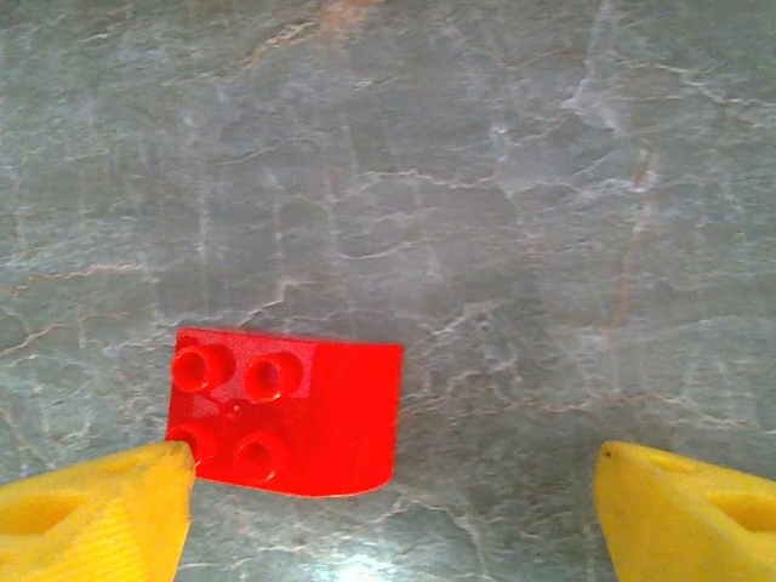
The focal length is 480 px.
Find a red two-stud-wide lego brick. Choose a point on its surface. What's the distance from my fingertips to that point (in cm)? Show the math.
Where the fingertips would meet: at (394, 465), depth ≈ 9.3 cm
Red two-stud-wide lego brick: at (284, 415), depth ≈ 9.6 cm
Forward = object depth - fingertip depth = 9.6 - 9.3 = 0.3 cm
Right of the fingertips ≈ -2.2 cm
Down from the fingertips ≈ -0.9 cm
Straight-line distance = √(forward² + right² + down²) = √(0.3² + (-2.2)² + (-0.9)²) = 2.4 cm
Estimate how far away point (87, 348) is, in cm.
12.9
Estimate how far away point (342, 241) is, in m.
0.117
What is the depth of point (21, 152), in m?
0.136
